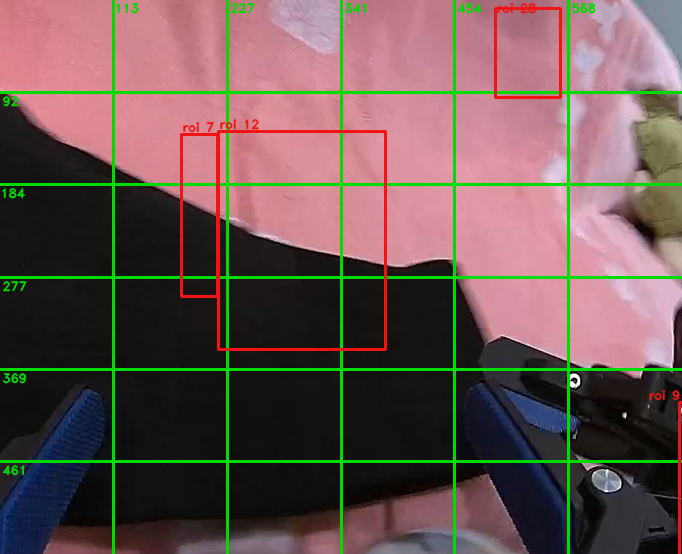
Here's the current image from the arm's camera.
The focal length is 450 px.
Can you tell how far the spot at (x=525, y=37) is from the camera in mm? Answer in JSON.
{"value_mm": 682}
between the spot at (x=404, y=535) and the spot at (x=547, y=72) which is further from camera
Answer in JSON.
{"value": "spot at (x=547, y=72)"}
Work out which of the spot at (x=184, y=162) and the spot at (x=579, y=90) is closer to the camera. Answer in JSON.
{"value": "spot at (x=184, y=162)"}
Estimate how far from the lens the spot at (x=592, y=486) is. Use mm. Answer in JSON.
{"value_mm": 68}
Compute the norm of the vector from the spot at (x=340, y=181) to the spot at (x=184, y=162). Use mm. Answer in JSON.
{"value_mm": 152}
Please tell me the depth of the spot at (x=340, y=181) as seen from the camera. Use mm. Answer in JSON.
{"value_mm": 433}
